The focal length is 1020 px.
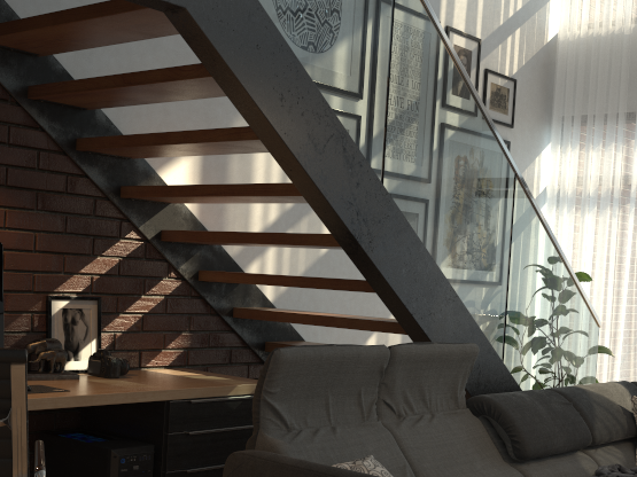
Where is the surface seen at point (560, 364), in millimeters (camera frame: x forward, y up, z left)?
(5255, -647, -1241)

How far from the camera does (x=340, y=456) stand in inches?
134

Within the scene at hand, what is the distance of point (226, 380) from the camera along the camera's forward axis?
437 cm

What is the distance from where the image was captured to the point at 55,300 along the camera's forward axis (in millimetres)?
4180

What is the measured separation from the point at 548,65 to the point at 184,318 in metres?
3.92

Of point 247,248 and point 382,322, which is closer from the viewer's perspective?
point 382,322

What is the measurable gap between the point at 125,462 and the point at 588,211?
449cm

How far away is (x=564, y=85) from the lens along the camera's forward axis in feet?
24.4

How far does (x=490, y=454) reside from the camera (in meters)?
4.06

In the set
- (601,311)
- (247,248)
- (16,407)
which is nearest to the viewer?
(16,407)

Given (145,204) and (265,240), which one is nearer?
(265,240)

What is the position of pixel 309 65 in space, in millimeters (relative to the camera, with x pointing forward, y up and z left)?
(3636, 605, 34)

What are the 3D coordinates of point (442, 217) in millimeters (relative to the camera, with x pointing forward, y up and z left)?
(4339, 87, -521)

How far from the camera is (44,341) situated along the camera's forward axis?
3.98 m

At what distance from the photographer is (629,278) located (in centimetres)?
698

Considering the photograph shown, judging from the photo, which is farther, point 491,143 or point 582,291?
point 582,291

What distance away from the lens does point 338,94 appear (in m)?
3.77

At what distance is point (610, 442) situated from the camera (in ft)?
15.6

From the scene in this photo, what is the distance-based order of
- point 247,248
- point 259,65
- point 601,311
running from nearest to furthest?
point 259,65
point 247,248
point 601,311

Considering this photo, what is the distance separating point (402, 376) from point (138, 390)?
100 centimetres

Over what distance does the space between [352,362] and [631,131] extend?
433cm

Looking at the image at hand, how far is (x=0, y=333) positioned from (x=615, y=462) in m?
2.80

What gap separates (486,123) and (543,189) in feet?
10.1
